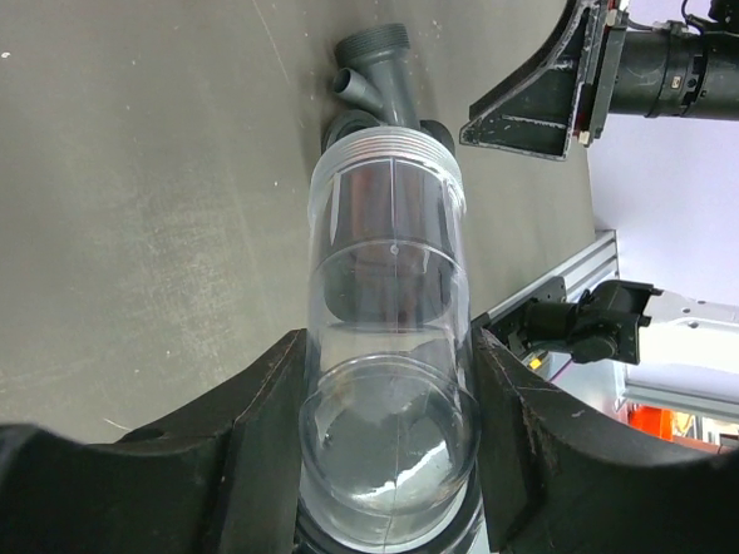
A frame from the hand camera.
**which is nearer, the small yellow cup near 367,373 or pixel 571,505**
not in this picture

**Locate a fitting with one point.**
379,72

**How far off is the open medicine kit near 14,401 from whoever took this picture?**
not in the image

**Distance of the tube near 385,266 from camera < 3 inches? Answer yes or no.**
no

